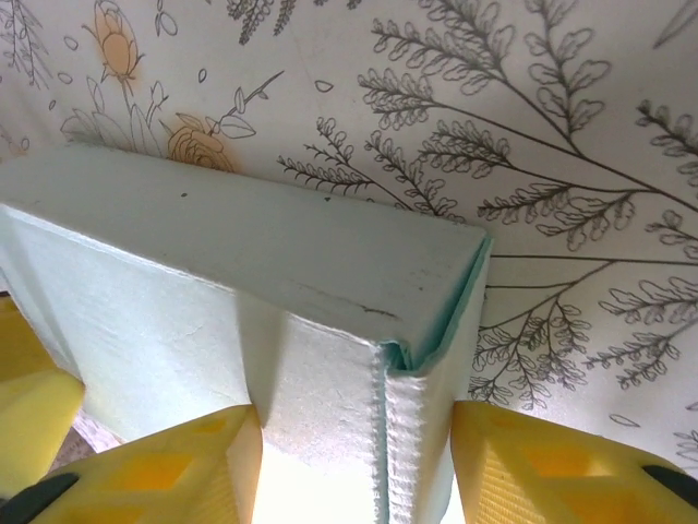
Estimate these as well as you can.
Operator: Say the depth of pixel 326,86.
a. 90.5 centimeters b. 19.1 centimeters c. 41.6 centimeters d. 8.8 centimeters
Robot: d
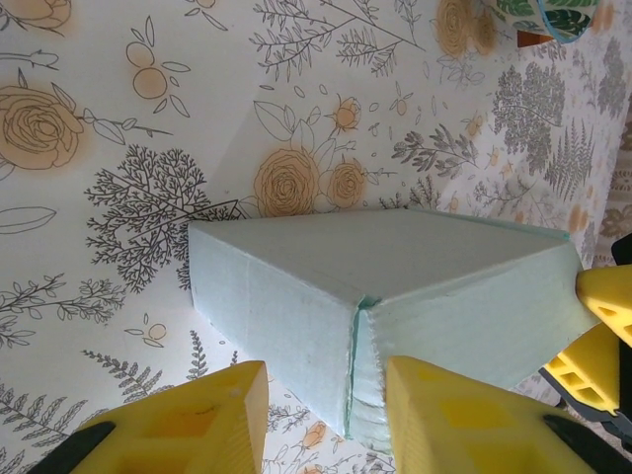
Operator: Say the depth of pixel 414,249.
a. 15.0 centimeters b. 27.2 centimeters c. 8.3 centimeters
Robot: a
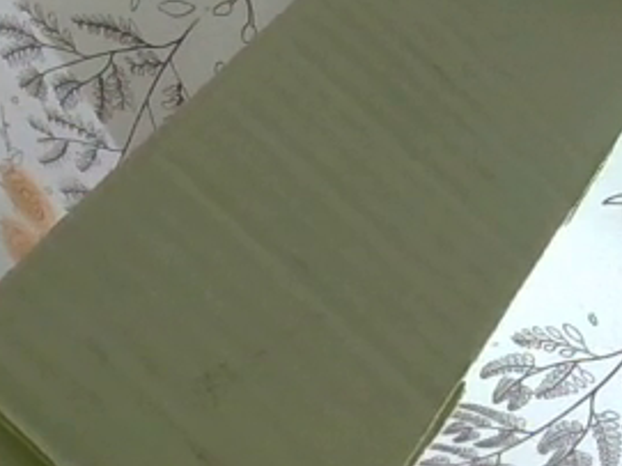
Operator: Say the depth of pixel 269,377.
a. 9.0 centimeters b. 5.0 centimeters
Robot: a
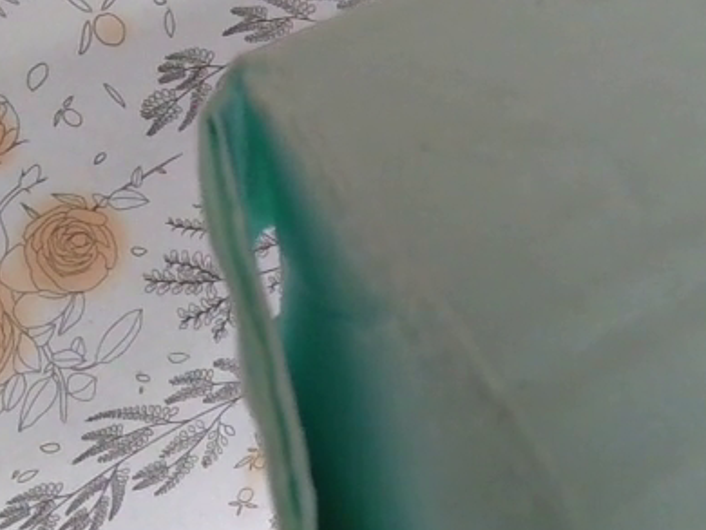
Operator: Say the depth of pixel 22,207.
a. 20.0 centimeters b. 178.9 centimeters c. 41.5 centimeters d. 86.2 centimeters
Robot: a
